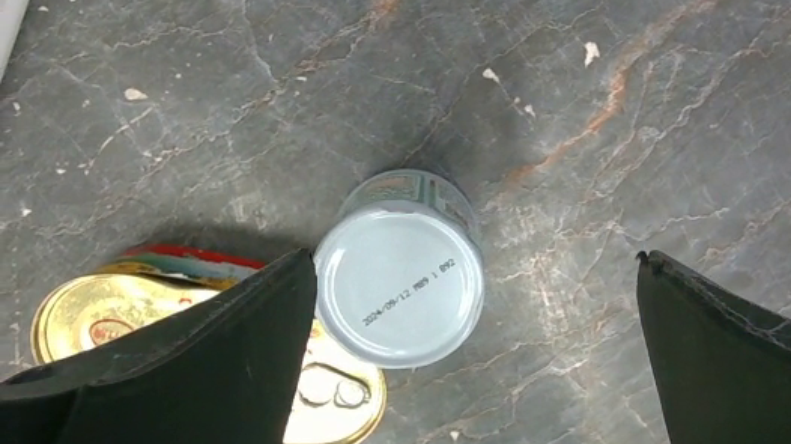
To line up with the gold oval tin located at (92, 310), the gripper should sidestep left.
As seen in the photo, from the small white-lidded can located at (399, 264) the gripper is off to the right.
